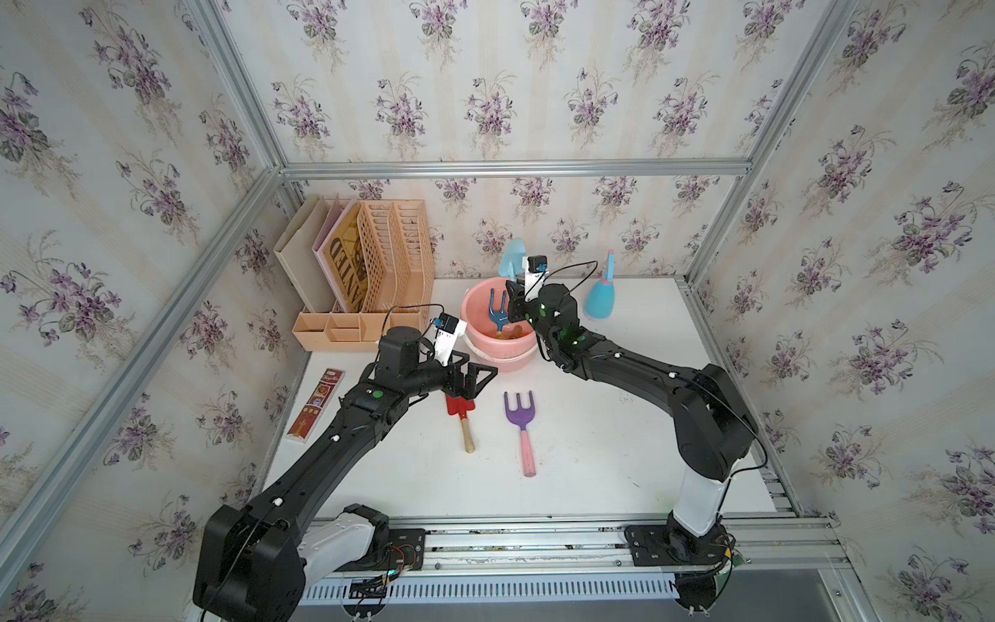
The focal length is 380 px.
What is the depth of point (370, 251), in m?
1.094
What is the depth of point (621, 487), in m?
0.838
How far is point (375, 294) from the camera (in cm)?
114.0
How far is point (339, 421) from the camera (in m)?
0.529
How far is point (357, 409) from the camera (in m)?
0.555
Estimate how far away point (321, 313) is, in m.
1.015
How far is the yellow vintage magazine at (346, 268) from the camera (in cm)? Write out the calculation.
Opposite edges: (340, 225), (352, 310)
Real size ≈ 22.6 cm
Size in pixels = √((352 − 340)² + (310 − 225)²) = 86 px
Depth = focal length × real size / size in pixels = 380 × 22.6 / 86 = 99.9 cm
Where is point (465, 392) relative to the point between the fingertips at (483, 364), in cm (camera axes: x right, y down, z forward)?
-2.8, 3.9, -8.6
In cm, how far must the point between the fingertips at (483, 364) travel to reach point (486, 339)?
9.9
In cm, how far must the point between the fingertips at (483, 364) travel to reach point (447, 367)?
10.4
